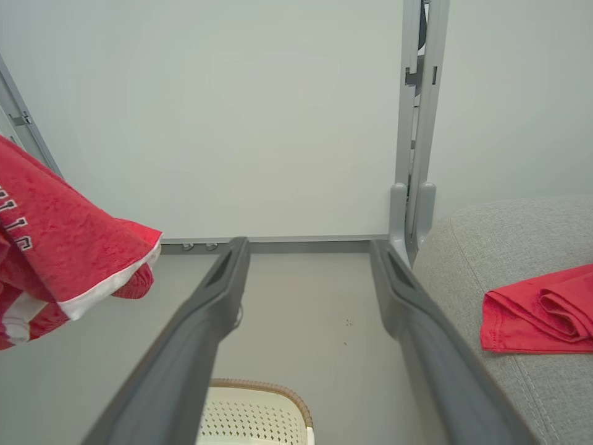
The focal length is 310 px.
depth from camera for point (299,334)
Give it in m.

Around 0.699 m.

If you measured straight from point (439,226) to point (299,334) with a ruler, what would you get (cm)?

Around 40.2 cm.

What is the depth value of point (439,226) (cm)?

Around 47.3 cm.

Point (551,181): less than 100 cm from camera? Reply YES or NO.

YES.

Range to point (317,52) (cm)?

Around 63.2 cm.

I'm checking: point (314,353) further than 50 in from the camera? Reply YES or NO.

NO.

